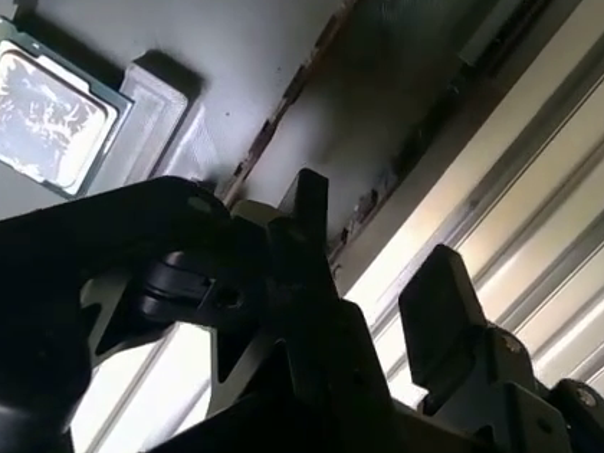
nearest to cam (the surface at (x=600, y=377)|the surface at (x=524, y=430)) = the surface at (x=524, y=430)
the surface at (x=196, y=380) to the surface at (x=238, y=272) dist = 13.2 cm
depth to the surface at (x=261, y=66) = 16.0 cm
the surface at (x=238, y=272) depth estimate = 10.2 cm
